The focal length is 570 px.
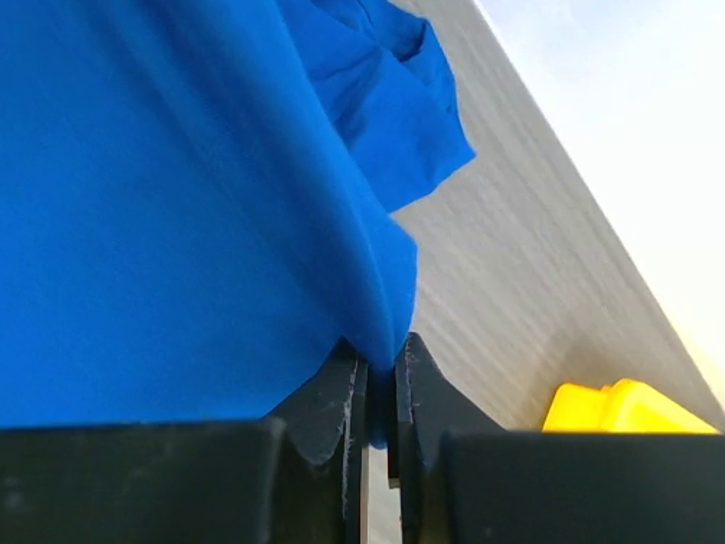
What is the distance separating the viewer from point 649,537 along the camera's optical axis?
3.0 cm

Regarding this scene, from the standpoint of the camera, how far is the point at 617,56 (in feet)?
0.962

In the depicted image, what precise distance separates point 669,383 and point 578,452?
0.498 m

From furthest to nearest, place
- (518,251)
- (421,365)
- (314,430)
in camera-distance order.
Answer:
(518,251) → (421,365) → (314,430)

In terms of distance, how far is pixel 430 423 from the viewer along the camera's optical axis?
83 mm

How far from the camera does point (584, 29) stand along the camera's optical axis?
0.965 ft

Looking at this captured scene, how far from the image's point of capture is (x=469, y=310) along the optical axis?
0.345m

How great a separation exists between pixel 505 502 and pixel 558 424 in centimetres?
36.8

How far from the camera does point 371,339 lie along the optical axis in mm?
123

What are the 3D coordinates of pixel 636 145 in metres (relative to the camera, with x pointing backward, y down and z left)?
(-0.332, -0.077, -0.166)

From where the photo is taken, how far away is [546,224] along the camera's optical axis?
14.63 inches

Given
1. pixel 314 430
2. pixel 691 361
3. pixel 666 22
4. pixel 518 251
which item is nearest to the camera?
pixel 314 430

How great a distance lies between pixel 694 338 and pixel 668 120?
22.9 centimetres

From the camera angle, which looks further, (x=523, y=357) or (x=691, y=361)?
(x=691, y=361)

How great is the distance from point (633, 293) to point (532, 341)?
111 mm

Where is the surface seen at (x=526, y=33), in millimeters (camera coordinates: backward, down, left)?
(-323, -139, -96)

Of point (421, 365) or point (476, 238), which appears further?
point (476, 238)

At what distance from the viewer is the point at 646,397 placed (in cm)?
33.8

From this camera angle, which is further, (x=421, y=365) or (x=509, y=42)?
(x=509, y=42)

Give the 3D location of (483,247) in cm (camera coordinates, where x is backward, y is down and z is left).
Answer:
(-34.6, -1.5, -7.5)

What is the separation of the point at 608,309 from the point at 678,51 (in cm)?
20.0

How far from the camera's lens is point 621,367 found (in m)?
0.424

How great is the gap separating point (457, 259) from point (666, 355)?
0.241 meters
